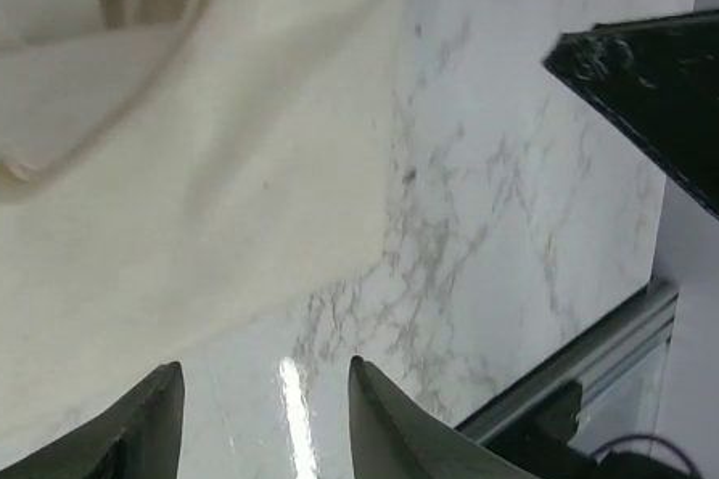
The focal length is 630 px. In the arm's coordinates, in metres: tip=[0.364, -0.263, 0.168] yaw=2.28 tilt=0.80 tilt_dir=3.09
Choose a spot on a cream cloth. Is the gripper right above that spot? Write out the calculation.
Cream cloth: pixel (97, 127)
Spot straight below the gripper: (69, 253)
Gap right in the picture ≈ 0.011 m
Gap up in the picture ≈ 0.050 m
Picture right, in the arm's axes = (cos(yaw), sin(yaw)) = (cos(2.28), sin(2.28)) = (-0.651, 0.759)
Picture up, in the arm's axes = (-sin(yaw), cos(yaw)) = (-0.759, -0.651)
Move = gap right × picture right + gap up × picture up = 0.011 × (-0.651, 0.759) + 0.050 × (-0.759, -0.651) = (-0.045, -0.024) m
Goal = tip + move = (0.364, -0.263) + (-0.045, -0.024) = (0.319, -0.287) m
Distance to move = √((-0.045)² + (-0.024)²) = 0.051 m
Lined up (within 0.02 m)? 0.051 ≥ 0.02, so no
